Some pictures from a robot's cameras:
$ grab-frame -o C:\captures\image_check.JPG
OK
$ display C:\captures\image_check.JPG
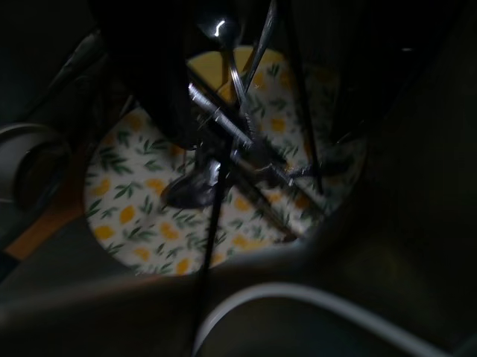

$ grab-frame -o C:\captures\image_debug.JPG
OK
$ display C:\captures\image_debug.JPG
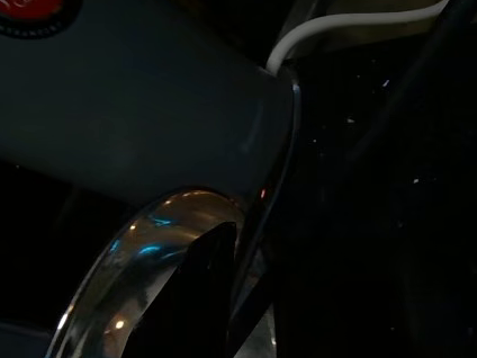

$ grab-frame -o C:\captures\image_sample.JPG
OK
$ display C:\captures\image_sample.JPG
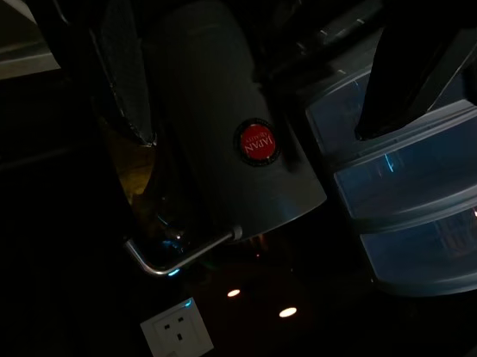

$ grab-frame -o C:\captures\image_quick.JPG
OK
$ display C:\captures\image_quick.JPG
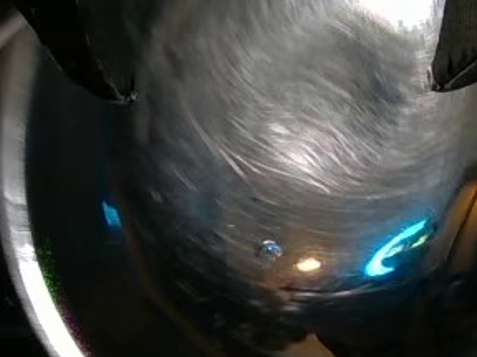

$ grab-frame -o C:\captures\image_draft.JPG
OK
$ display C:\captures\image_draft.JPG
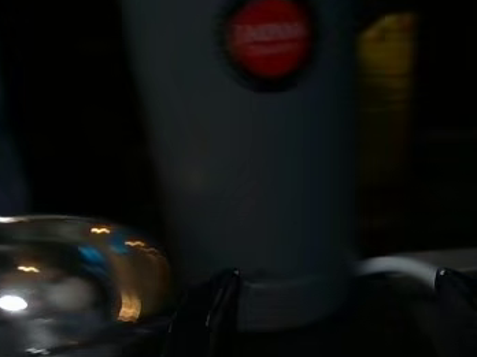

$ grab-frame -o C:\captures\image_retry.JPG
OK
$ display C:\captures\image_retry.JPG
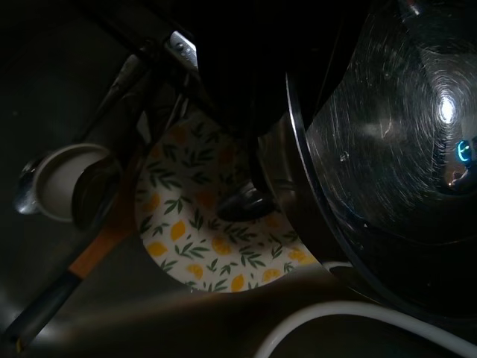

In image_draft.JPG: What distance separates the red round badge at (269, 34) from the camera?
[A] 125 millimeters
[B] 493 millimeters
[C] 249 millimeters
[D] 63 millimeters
[C] 249 millimeters
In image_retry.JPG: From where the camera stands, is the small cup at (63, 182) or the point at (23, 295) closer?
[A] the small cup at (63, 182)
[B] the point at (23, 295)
[A] the small cup at (63, 182)
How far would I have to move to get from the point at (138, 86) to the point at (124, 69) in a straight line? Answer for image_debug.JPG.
10 millimeters.
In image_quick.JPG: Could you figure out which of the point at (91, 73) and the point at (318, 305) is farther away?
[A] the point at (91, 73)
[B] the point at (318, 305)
[B] the point at (318, 305)
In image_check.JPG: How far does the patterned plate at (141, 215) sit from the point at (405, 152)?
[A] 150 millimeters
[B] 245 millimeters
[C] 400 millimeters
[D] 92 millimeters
[B] 245 millimeters
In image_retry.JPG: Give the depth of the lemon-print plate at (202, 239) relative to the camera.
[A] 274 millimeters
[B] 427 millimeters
[A] 274 millimeters
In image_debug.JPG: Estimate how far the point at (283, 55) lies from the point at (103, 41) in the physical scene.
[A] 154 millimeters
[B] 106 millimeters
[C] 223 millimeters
[A] 154 millimeters
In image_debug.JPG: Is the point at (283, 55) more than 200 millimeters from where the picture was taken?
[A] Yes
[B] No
[A] Yes
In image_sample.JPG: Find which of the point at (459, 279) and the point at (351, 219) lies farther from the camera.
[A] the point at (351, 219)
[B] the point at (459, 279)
[A] the point at (351, 219)
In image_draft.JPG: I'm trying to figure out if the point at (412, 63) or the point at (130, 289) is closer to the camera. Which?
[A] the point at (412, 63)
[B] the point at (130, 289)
[B] the point at (130, 289)
